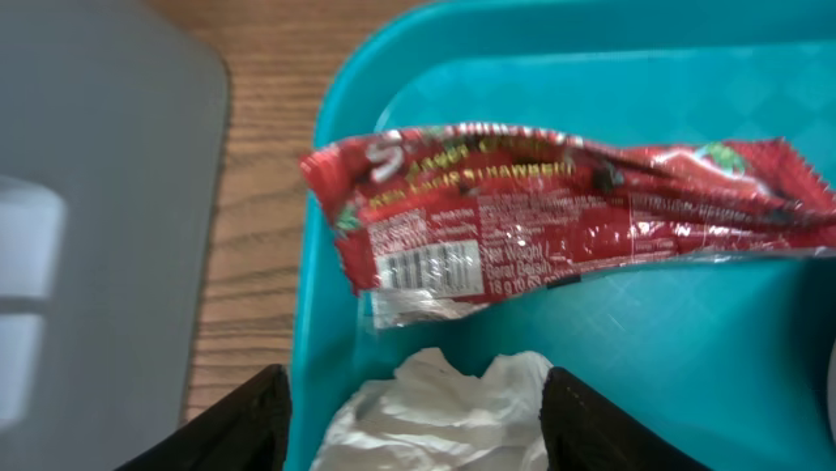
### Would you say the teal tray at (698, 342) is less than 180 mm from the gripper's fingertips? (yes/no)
yes

